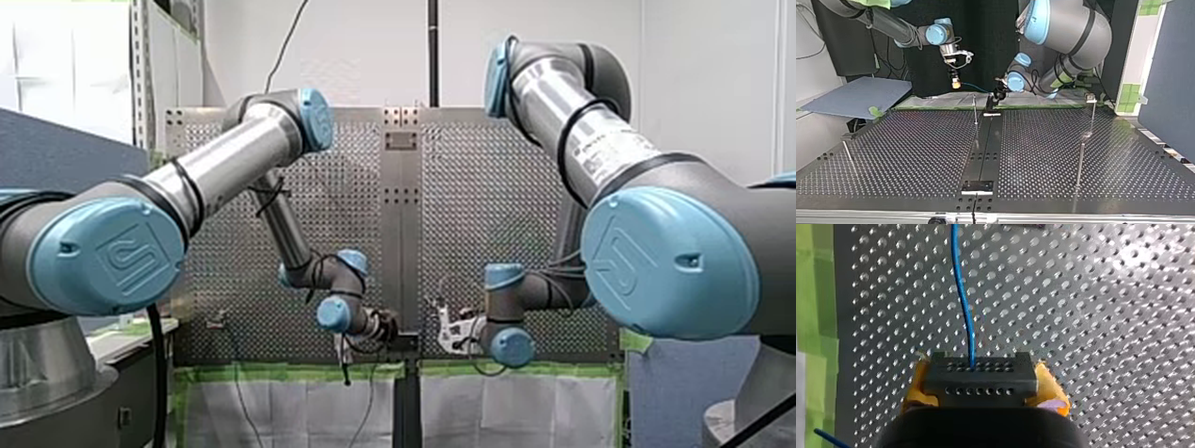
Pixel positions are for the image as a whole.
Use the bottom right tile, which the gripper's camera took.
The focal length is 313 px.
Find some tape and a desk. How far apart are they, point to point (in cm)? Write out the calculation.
Tape: pixel (811, 292), depth ≈ 35.9 cm
Desk: pixel (1091, 333), depth ≈ 34.8 cm
Difference across the image ≈ 31.9 cm
Depth difference = 35.9 - 34.8 = 1.1 cm
Straight-line distance = √(difference across the image² + depth difference²) = √(31.9² + 1.1²) = 31.9 cm
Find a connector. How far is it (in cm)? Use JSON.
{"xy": [979, 381], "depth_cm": 11.5}
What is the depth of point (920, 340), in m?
0.367
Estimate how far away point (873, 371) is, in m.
0.385
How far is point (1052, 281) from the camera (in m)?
0.334
